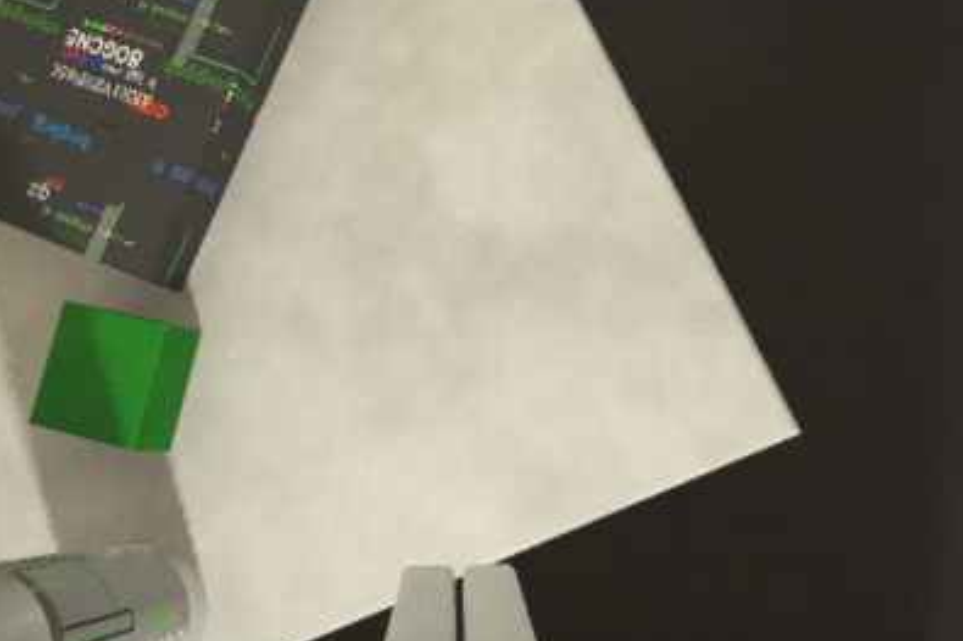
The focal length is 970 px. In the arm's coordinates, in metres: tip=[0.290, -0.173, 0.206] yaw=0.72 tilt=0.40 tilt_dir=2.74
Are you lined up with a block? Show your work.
Block: pixel (115, 378)
Going straight down, the gripper lands at: (571, 521)
Error right in the image ≈ -0.159 m
Error up in the image ≈ 0.051 m
Image right, in the arm's axes = (cos(yaw), sin(yaw)) = (cos(0.72), sin(0.72)) = (0.752, 0.659)
Image up, in the arm's axes = (-sin(yaw), cos(yaw)) = (-0.659, 0.752)
Move = error right × image right + error up × image up = -0.159 × (0.752, 0.659) + 0.051 × (-0.659, 0.752) = (-0.153, -0.066) m
Goal = tip + move = (0.290, -0.173) + (-0.153, -0.066) = (0.137, -0.239) m
Distance to move = √((-0.153)² + (-0.066)²) = 0.167 m
Lined up (within 0.02 m)? 0.167 ≥ 0.02, so no
